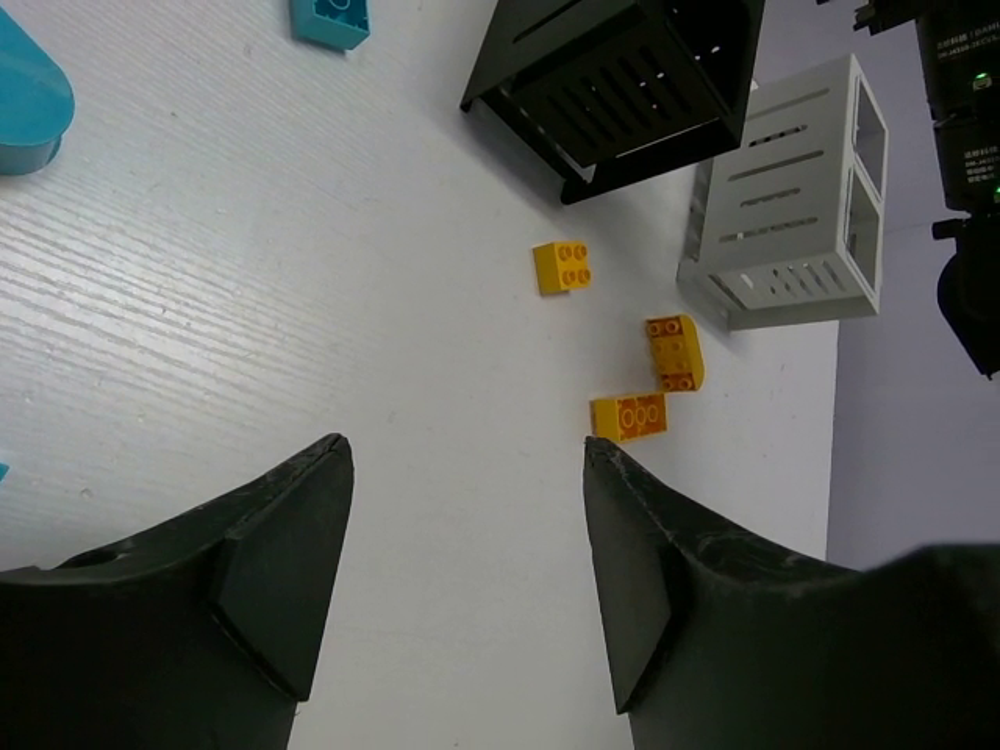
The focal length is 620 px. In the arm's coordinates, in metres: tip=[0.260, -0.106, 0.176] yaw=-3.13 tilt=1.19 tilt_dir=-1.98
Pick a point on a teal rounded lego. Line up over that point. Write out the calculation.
Teal rounded lego: pixel (36, 94)
Spot straight below the gripper: (210, 452)
Error right in the picture ≈ -0.077 m
Error up in the picture ≈ 0.120 m
Picture right, in the arm's axes = (cos(yaw), sin(yaw)) = (cos(-3.13), sin(-3.13)) = (-1.000, -0.012)
Picture up, in the arm's axes = (-sin(yaw), cos(yaw)) = (0.012, -1.000)
Move = error right × picture right + error up × picture up = -0.077 × (-1.000, -0.012) + 0.120 × (0.012, -1.000) = (0.078, -0.119) m
New position = tip + move = (0.260, -0.106) + (0.078, -0.119) = (0.338, -0.225) m
Length of the move = √(0.078² + (-0.119)²) = 0.142 m
Lined up to begin with (within 0.02 m)? 0.142 ≥ 0.02, so no
